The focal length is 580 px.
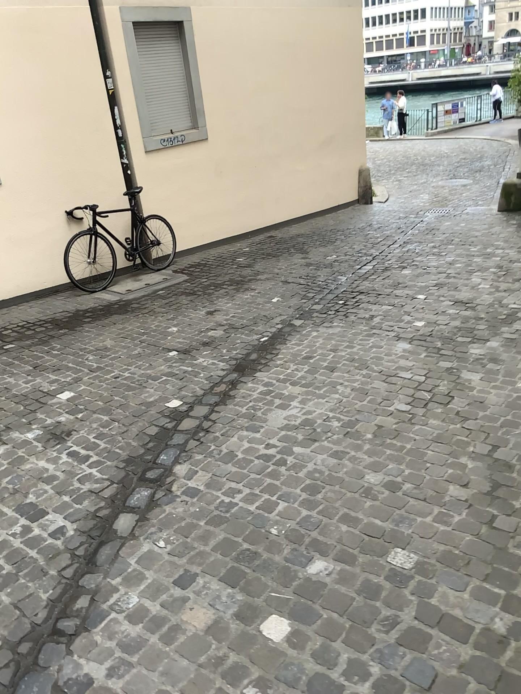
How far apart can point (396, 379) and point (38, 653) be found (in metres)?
2.50

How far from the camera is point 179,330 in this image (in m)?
4.97

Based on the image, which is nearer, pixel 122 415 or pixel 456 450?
pixel 456 450

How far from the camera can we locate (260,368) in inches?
160

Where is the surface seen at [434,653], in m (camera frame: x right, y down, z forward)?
(0.54, 0.97, 1.78)

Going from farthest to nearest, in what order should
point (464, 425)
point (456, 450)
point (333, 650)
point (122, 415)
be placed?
point (122, 415) → point (464, 425) → point (456, 450) → point (333, 650)

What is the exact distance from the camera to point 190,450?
3.10m

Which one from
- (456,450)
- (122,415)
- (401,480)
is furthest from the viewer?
(122,415)

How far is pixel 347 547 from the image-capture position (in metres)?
2.26

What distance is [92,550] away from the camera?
2.42 meters

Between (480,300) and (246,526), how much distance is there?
3.25m

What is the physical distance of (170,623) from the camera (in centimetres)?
200

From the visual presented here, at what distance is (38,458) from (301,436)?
4.69 feet

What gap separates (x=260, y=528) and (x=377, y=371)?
1.70 meters

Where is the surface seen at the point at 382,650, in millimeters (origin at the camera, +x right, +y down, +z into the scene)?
(384, 970, 1800)

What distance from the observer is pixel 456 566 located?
2.10m

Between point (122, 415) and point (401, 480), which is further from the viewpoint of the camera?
point (122, 415)

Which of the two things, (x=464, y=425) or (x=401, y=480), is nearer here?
(x=401, y=480)

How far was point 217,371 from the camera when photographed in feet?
13.5

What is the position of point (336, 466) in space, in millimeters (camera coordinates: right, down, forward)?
(375, 617, 2807)

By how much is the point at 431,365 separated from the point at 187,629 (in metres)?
2.45

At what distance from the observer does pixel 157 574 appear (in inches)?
88.2

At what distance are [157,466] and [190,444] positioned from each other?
0.80 feet
